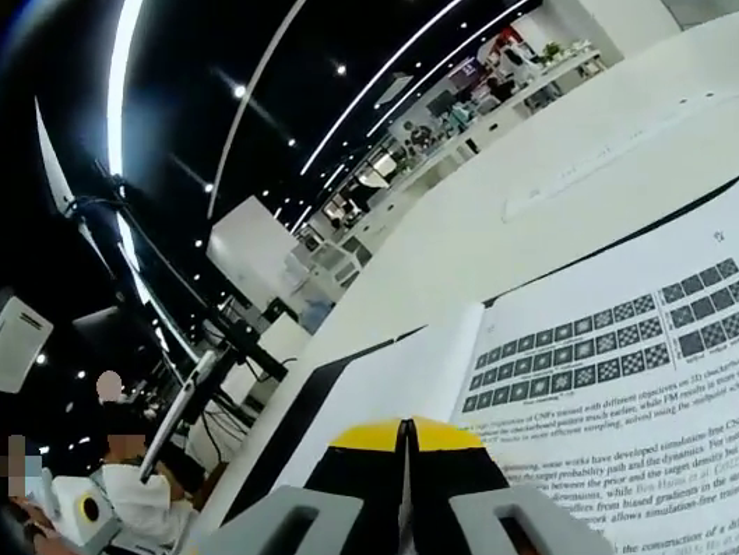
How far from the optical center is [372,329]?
0.336 metres

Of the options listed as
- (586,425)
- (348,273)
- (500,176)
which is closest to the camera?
(586,425)

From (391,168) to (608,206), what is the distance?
565.9 centimetres

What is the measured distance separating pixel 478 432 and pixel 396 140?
235.29 inches

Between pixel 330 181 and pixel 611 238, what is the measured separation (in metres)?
5.844

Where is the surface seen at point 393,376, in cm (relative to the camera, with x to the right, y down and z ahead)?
(1.6, 7.0, 20.1)

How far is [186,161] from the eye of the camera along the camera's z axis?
2.974m

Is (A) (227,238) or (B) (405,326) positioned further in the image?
(A) (227,238)

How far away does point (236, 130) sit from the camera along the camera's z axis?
301.7 cm

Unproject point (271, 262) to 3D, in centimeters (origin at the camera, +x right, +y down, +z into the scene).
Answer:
(-150.4, -24.4, 437.0)

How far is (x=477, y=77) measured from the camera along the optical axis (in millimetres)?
3723

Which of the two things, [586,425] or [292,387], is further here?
[292,387]

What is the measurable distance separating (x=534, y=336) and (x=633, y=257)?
0.203ft

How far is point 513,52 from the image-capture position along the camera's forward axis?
277.9 cm

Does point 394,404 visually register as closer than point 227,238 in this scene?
Yes

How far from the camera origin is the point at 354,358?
0.307 m

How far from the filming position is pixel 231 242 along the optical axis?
4269mm

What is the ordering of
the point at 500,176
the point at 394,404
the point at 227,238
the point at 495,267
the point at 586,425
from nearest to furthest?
the point at 586,425 < the point at 394,404 < the point at 495,267 < the point at 500,176 < the point at 227,238

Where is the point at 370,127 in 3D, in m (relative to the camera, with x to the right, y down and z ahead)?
(-0.037, -3.057, 5.512)

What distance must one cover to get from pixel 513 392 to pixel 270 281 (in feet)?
14.381

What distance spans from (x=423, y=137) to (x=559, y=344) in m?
5.819

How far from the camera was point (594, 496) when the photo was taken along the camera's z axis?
4.5cm

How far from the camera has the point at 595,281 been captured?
10.5cm
